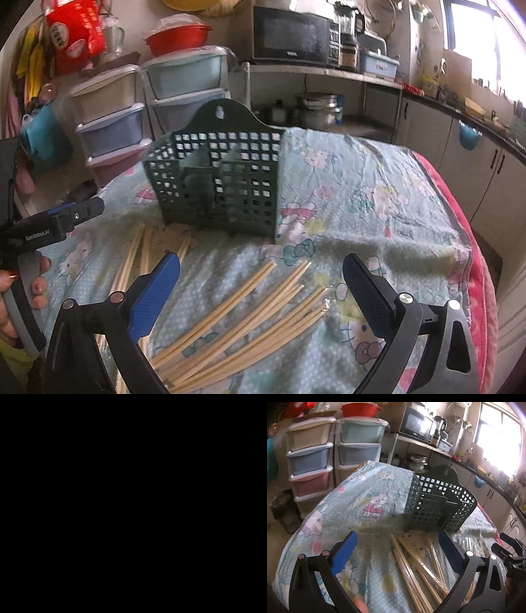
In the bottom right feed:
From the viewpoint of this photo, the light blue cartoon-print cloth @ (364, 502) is 10.8 inches away.
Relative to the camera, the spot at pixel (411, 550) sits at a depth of 7.4 inches.
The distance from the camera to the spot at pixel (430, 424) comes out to 27.8 inches.
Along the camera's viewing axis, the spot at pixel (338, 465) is 21.8 inches out.
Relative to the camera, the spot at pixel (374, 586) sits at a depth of 4.6 inches.
